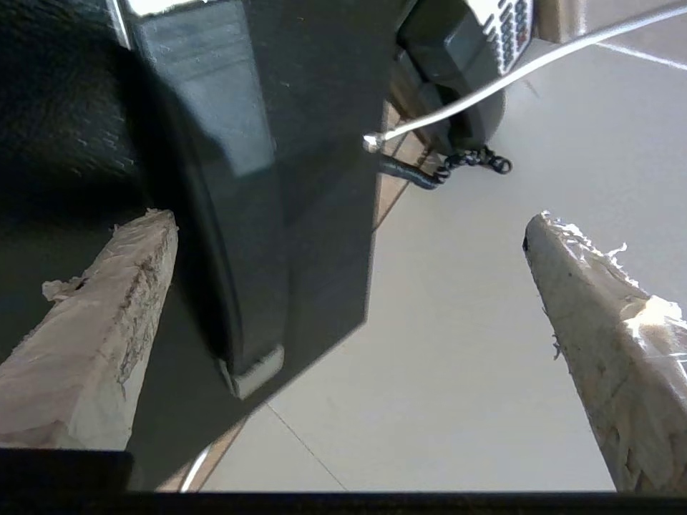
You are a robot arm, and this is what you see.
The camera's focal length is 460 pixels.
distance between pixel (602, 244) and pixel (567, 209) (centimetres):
6
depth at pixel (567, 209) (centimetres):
57
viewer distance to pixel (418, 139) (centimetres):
47
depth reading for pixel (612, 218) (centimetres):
53
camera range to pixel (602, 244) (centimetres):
53
